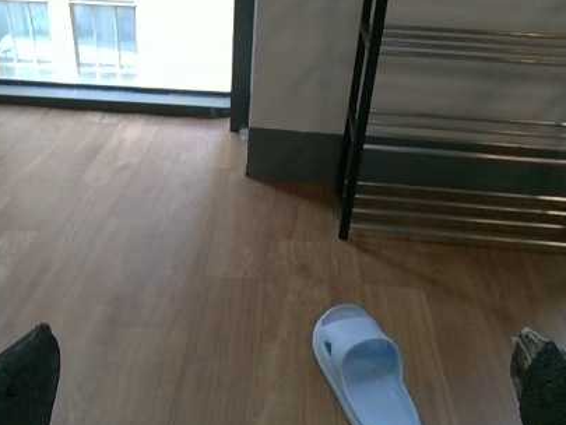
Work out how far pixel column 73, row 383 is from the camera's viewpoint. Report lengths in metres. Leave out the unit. 0.727
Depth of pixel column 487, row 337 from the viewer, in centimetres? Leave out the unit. 84.1
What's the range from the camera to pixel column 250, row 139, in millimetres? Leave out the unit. 1252
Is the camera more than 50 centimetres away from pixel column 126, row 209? yep
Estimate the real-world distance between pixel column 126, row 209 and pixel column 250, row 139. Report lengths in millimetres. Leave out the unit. 323
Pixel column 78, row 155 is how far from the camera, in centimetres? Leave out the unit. 132.9
